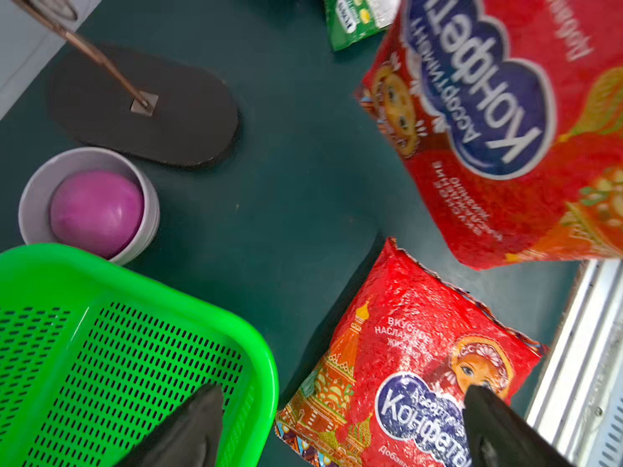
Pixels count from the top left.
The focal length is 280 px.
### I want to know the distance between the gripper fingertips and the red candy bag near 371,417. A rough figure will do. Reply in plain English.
The straight-line distance between the gripper tips and the red candy bag near 371,417 is 22 centimetres.

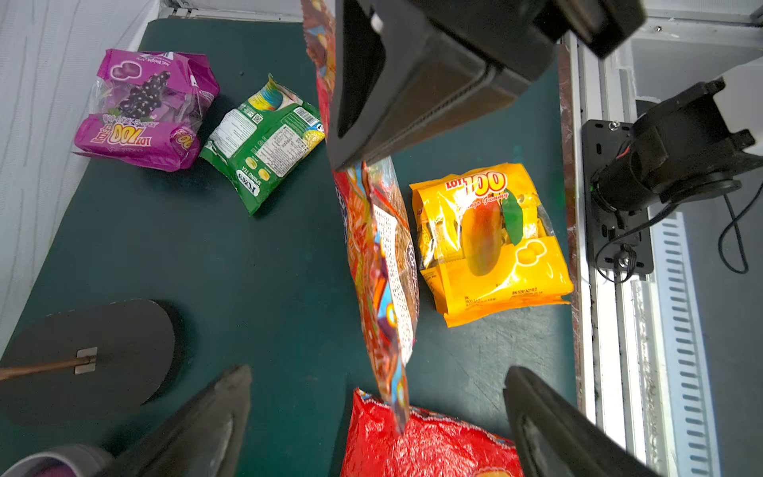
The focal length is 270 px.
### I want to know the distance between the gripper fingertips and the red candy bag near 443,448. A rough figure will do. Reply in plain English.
The straight-line distance between the gripper tips and the red candy bag near 443,448 is 24 centimetres.

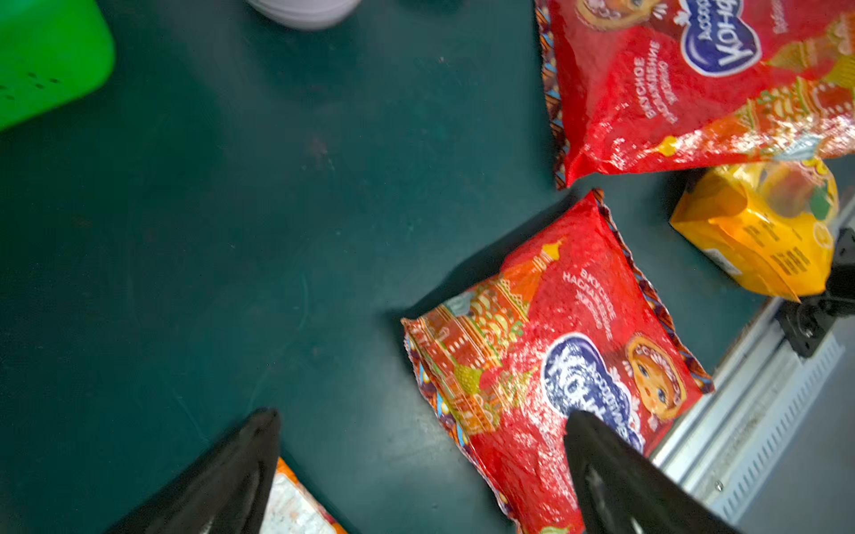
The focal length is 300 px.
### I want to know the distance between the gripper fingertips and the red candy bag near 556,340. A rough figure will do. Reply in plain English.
The straight-line distance between the gripper tips and the red candy bag near 556,340 is 17 centimetres.

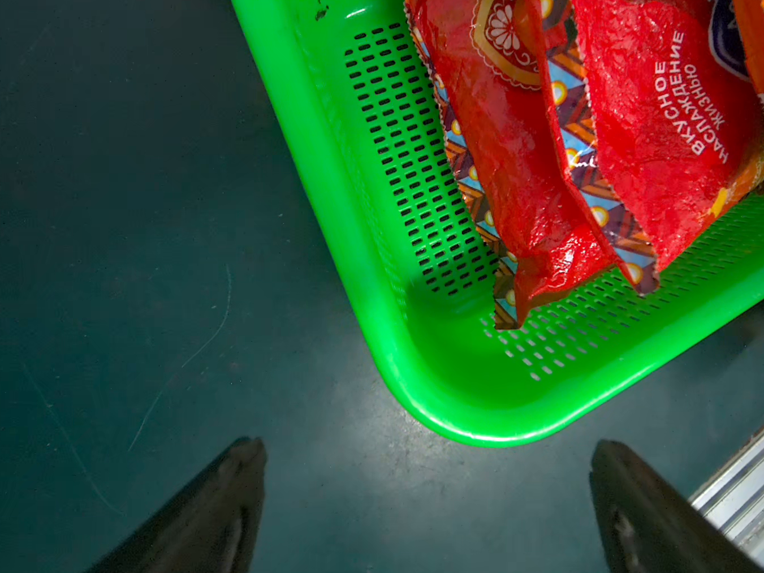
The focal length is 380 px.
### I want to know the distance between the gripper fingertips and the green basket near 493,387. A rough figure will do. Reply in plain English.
The straight-line distance between the gripper tips and the green basket near 493,387 is 10 centimetres.

